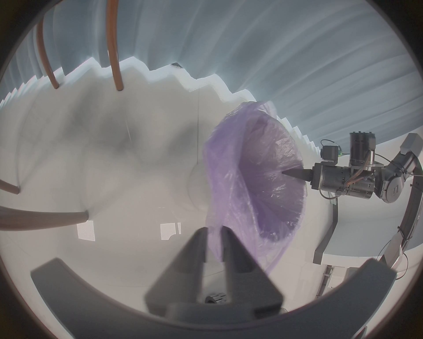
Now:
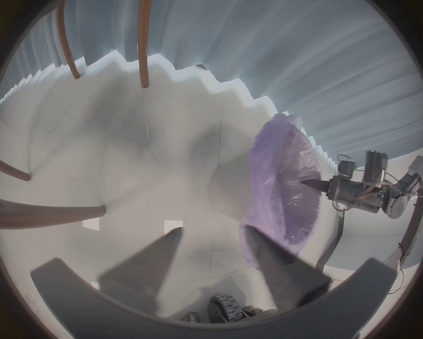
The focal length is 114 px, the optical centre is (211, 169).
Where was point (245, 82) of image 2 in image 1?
[222, 77]
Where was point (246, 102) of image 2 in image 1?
[225, 97]
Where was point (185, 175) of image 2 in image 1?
[164, 174]
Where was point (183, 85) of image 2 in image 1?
[159, 85]
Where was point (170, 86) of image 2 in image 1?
[146, 87]
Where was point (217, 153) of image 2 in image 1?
[196, 149]
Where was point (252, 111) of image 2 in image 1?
[232, 105]
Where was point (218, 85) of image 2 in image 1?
[194, 81]
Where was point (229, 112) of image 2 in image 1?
[207, 108]
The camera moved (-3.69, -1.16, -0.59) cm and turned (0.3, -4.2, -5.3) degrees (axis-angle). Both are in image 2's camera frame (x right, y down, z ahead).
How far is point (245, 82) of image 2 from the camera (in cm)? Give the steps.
Match in image 1: (222, 77)
Lens distortion: too large to triangulate
Depth by eye ≈ 45.9 cm
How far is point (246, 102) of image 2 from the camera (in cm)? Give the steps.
Match in image 1: (225, 97)
Lens distortion: too large to triangulate
Depth by eye ≈ 49.9 cm
